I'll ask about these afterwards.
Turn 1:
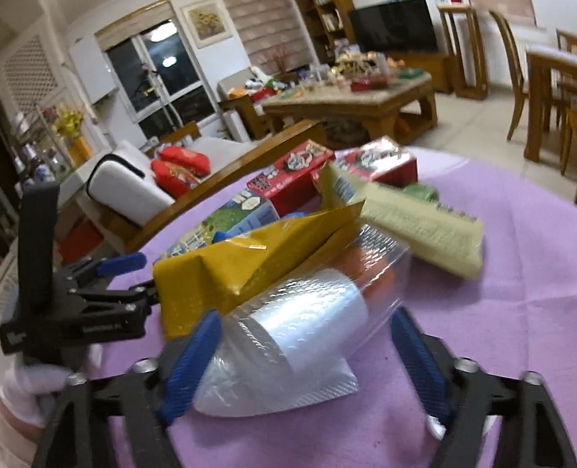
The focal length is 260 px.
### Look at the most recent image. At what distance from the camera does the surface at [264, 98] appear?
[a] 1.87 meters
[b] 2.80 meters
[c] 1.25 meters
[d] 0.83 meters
[b] 2.80 meters

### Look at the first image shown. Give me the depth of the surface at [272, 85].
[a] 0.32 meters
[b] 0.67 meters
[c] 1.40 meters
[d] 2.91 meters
[d] 2.91 meters

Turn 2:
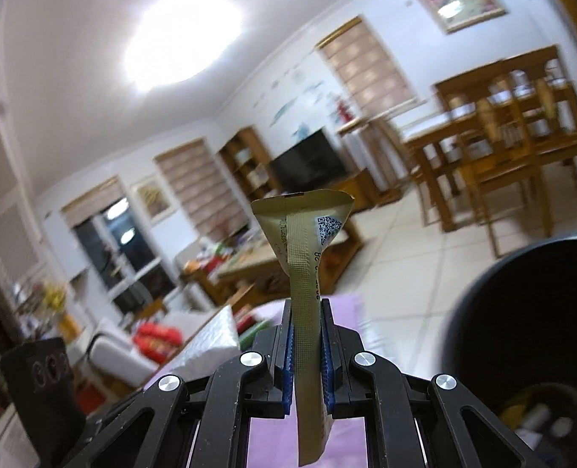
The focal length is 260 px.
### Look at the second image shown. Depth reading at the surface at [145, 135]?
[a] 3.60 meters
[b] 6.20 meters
[a] 3.60 meters

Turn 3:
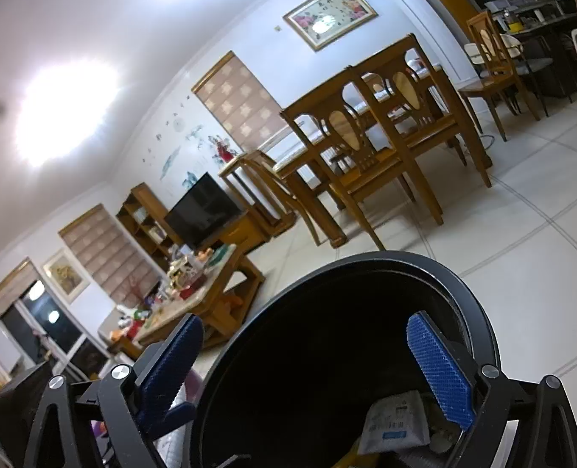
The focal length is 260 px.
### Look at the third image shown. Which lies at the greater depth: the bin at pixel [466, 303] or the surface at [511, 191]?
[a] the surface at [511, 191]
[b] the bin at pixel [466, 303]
[a] the surface at [511, 191]

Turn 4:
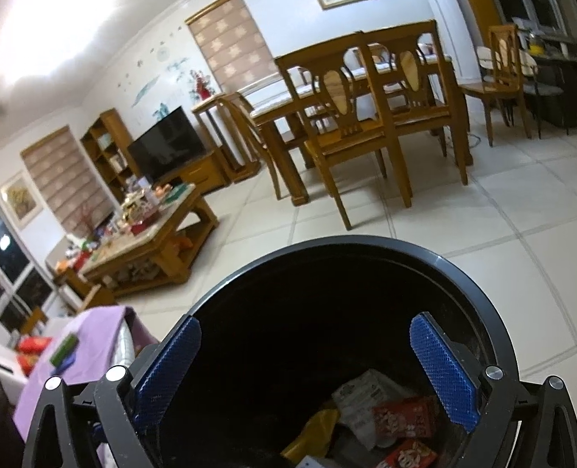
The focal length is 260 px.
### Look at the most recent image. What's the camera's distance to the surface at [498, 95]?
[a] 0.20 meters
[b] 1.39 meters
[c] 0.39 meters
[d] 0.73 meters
[b] 1.39 meters

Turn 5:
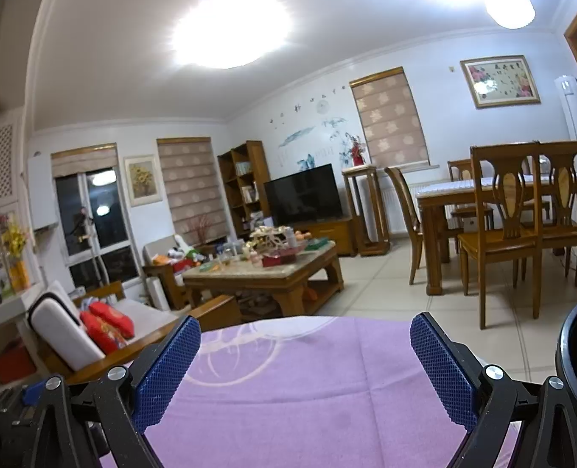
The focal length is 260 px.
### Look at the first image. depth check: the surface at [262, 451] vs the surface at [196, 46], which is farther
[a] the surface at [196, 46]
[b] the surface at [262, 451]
[a] the surface at [196, 46]

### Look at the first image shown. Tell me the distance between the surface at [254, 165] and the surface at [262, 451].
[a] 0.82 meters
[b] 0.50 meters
[a] 0.82 meters

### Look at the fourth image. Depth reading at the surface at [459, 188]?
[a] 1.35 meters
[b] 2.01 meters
[a] 1.35 meters

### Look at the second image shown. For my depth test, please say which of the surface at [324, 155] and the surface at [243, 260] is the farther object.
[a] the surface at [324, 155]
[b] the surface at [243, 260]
[a] the surface at [324, 155]

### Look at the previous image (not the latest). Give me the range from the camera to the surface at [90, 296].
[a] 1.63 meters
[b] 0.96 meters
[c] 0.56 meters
[b] 0.96 meters

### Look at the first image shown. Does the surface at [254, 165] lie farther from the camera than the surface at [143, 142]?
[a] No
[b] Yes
[a] No

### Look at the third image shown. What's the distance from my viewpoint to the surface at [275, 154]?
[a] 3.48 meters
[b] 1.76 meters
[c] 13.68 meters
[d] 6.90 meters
[a] 3.48 meters

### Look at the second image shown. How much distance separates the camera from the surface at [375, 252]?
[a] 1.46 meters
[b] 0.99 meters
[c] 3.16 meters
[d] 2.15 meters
[d] 2.15 meters

